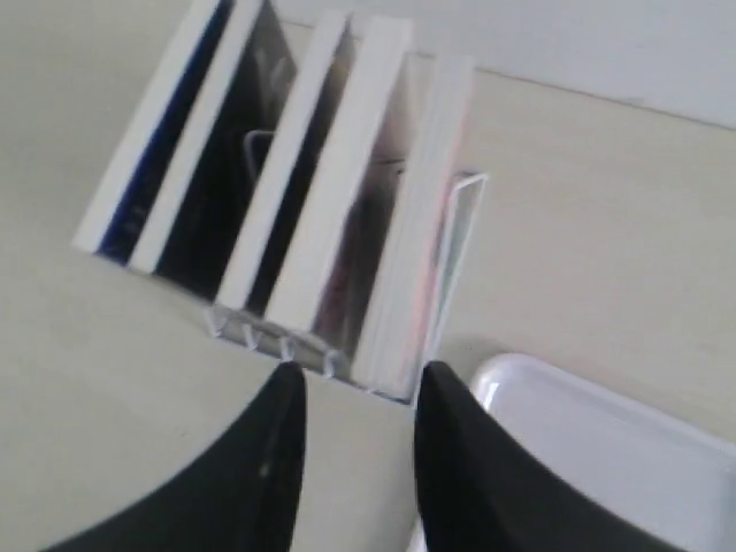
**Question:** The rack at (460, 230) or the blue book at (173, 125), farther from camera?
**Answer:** the rack

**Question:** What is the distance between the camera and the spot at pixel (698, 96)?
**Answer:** 411mm

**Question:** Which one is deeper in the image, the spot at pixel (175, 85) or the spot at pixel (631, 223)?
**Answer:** the spot at pixel (631, 223)

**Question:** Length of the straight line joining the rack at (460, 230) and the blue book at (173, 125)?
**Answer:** 240mm

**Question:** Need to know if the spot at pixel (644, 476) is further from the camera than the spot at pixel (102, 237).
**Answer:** yes

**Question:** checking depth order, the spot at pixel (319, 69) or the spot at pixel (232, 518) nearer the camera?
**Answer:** the spot at pixel (232, 518)

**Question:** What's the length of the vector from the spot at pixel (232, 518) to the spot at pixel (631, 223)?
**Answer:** 410mm

